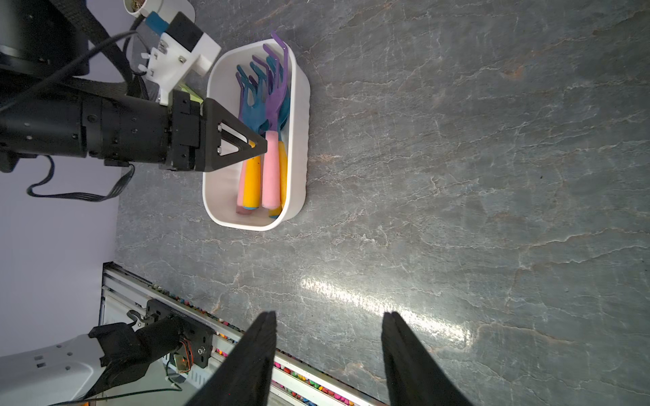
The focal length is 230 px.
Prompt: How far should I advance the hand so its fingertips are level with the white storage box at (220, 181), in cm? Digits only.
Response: 28.2

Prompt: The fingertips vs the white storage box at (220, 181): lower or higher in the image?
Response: lower

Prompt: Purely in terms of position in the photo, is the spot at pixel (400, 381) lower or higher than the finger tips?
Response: lower

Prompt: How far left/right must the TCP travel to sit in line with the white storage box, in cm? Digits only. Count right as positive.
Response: -17.7

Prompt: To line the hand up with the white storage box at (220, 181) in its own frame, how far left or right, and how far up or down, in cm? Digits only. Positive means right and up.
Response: -17.7, -5.6

